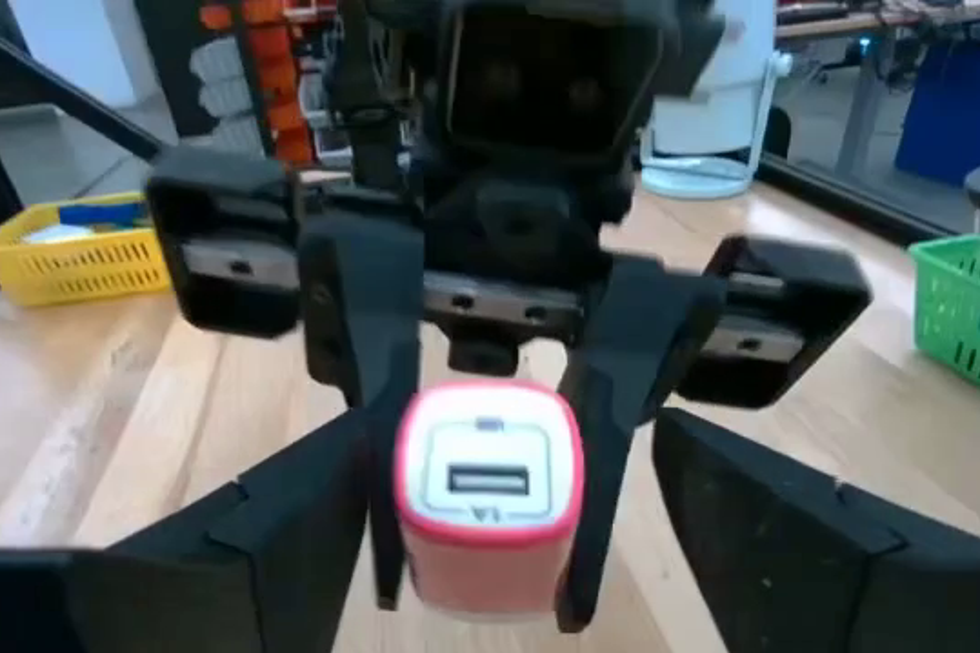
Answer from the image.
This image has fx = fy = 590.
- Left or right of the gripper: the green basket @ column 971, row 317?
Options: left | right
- right
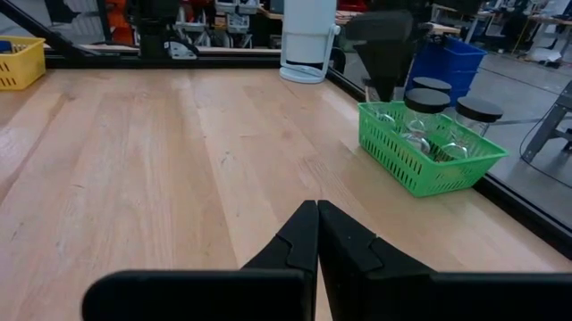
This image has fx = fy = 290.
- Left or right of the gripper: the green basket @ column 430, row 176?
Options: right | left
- right
